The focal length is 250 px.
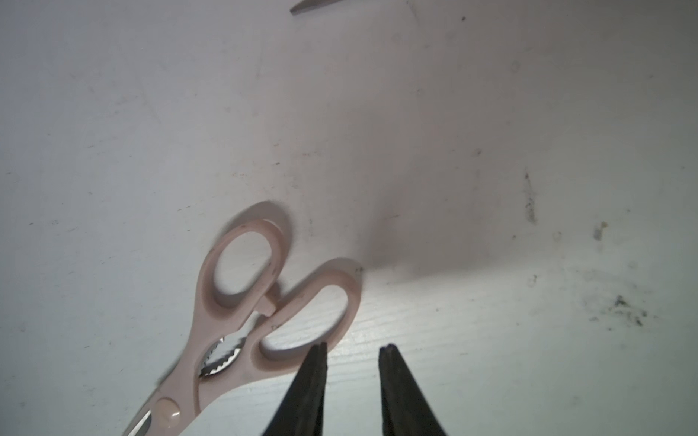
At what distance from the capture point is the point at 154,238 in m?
0.132

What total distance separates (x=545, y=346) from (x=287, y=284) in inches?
5.13

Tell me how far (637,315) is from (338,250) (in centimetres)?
14.1

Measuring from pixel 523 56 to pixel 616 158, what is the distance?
2.24 inches

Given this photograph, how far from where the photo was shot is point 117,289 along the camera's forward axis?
0.139 metres

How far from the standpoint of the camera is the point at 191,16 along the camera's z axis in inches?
4.51

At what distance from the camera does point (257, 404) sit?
0.466 feet

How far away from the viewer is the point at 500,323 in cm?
12.3

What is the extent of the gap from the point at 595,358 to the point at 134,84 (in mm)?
256

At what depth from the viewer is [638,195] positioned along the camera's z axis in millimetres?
108

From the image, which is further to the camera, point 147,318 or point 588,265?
point 147,318

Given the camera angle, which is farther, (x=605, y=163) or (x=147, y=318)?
(x=147, y=318)

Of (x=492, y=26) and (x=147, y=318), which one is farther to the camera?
(x=147, y=318)

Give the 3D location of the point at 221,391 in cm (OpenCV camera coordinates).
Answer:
(-7.3, 9.2, 14.3)

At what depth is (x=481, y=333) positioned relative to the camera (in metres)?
0.124

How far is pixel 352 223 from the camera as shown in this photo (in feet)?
0.399

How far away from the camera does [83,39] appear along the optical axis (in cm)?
12.0

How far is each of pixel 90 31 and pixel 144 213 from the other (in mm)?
84

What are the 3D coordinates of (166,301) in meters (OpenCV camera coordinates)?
(-0.100, 0.043, 0.137)

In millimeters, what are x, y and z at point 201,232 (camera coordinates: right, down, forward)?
(-77, 7, 129)

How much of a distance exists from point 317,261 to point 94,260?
0.125 meters
